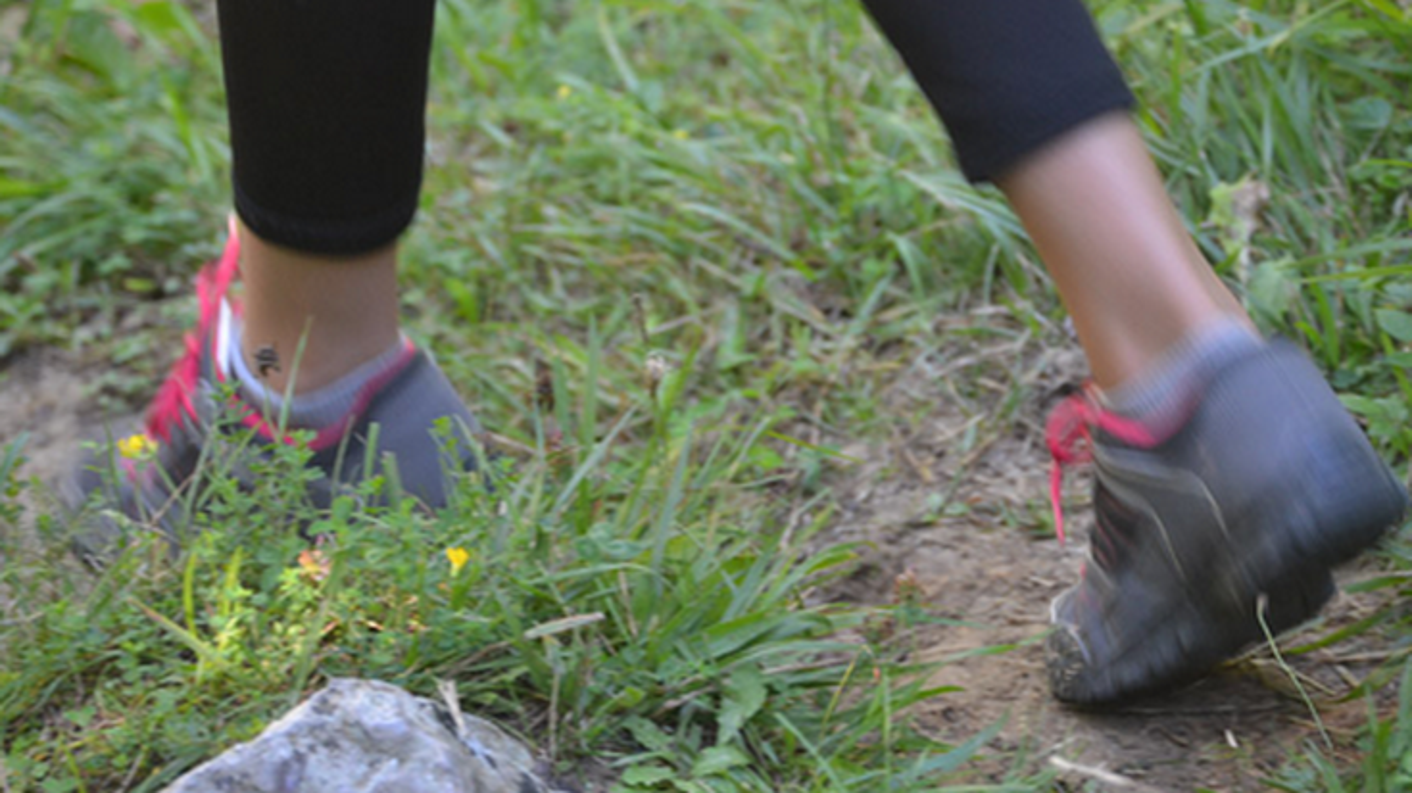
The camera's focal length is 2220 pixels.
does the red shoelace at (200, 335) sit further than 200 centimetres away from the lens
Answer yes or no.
No

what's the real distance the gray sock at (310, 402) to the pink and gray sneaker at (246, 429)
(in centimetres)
4.7 centimetres

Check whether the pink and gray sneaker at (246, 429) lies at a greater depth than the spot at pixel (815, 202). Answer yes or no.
No

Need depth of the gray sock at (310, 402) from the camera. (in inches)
52.4 inches

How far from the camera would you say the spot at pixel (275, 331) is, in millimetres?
1324 millimetres

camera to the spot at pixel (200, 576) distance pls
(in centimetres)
121.7 centimetres

